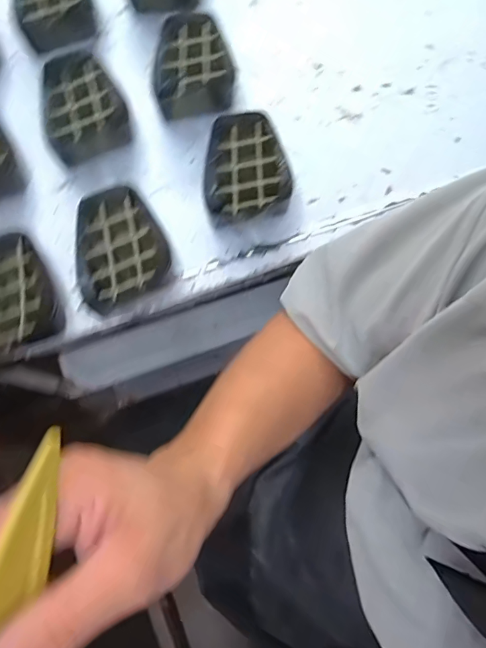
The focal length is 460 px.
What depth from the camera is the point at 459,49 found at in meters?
0.51

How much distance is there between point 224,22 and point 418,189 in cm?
26.9

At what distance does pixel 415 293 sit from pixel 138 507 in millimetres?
191

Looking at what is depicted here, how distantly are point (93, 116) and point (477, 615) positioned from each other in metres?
0.50

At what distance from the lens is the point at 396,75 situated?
50.3cm

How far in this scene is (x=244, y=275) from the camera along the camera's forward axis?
1.421ft

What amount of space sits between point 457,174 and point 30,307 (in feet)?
1.40

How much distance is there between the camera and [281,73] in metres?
0.49

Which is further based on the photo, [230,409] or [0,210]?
[0,210]

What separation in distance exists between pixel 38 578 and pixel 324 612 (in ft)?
1.25

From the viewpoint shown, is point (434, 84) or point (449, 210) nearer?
point (449, 210)

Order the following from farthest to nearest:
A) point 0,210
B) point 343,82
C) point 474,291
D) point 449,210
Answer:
point 343,82 → point 0,210 → point 449,210 → point 474,291

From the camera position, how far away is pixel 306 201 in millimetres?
464

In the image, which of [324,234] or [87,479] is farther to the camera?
[324,234]

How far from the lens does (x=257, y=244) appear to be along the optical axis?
44.8cm

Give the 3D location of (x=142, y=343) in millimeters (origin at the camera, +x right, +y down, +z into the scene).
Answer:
(-153, 30, 708)

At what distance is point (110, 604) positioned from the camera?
169 millimetres

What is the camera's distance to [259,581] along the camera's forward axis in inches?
19.88

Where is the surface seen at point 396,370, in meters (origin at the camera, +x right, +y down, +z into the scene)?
(0.096, 0.029, 0.292)

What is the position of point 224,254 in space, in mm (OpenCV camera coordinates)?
(-18, -66, 445)

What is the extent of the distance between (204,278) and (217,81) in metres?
0.20

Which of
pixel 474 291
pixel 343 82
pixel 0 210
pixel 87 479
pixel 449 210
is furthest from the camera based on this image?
pixel 343 82

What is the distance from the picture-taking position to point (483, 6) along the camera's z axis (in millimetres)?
522
